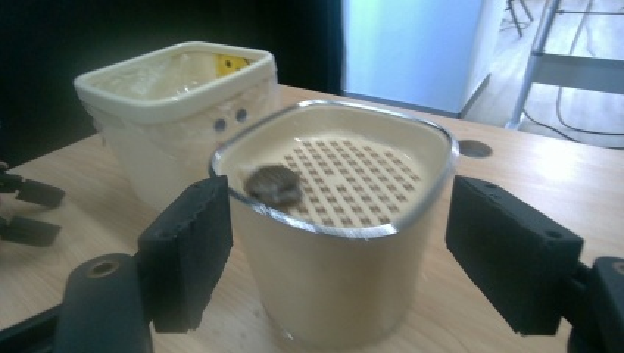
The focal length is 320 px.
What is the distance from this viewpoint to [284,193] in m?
0.211

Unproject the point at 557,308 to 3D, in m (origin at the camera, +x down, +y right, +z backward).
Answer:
(0.029, 0.054, -0.069)

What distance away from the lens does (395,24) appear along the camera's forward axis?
5.682 ft

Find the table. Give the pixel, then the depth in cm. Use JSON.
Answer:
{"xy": [532, 168], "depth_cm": 39.5}

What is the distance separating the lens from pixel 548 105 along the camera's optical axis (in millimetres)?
1897

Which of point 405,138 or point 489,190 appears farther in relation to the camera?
point 405,138

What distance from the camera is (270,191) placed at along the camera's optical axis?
21.0 centimetres

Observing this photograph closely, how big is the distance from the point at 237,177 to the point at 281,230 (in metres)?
0.068

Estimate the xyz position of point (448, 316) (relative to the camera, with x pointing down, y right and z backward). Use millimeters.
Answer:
(108, 106, -246)

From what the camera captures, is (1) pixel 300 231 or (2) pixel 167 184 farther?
(2) pixel 167 184

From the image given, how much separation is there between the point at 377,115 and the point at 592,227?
0.250 m

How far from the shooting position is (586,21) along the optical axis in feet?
5.055

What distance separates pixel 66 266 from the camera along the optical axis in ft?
1.012

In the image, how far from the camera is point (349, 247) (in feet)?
0.527

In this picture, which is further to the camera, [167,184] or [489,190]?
[167,184]

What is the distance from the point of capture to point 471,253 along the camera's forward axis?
8.8 centimetres

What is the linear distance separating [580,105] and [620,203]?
2051mm

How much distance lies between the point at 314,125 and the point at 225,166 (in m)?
0.093
